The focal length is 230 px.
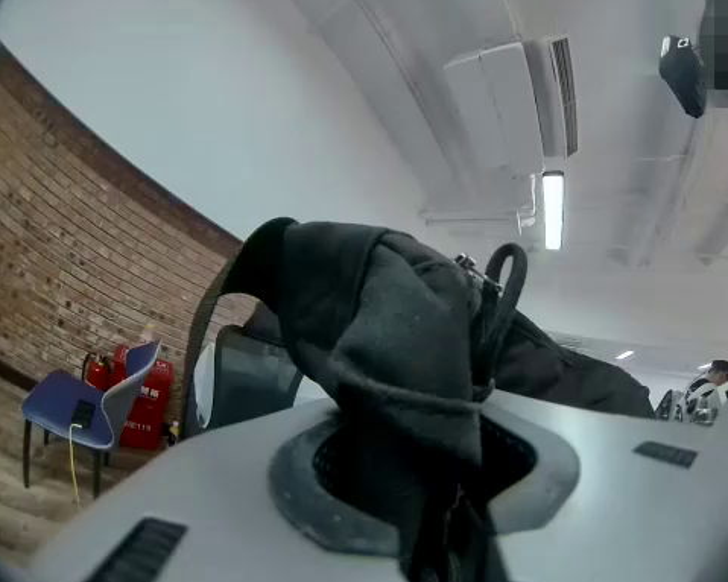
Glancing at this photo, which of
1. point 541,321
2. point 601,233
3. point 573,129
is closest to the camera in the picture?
point 573,129

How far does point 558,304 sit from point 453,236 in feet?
6.312

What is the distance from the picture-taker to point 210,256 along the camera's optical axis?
1.324 metres

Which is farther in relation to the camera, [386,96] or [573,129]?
[386,96]

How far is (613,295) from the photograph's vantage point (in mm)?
2082

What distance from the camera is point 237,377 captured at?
37.95 inches

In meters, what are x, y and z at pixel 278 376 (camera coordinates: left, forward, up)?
(0.434, 1.129, -0.426)

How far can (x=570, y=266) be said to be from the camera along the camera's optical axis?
244.2 cm

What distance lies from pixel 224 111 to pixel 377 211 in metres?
1.401

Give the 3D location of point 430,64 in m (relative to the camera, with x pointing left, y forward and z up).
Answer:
(-0.422, 1.217, 1.720)

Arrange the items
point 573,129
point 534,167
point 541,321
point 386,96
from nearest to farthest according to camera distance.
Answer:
point 573,129 → point 534,167 → point 386,96 → point 541,321

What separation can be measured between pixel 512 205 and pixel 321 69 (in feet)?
6.509

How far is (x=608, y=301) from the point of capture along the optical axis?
212.3 centimetres

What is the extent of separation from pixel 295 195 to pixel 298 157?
264 mm

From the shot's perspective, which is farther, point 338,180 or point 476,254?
point 476,254

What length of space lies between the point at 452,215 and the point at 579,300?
2.403 m

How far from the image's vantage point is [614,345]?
6.348ft

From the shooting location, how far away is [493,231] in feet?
8.262

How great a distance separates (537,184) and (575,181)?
59.8 centimetres

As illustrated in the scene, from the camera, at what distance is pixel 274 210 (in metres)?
1.410

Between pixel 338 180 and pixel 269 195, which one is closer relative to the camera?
pixel 269 195

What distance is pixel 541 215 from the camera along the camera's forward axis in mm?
1777

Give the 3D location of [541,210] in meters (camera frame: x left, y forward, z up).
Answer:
(-1.715, 1.728, 0.787)
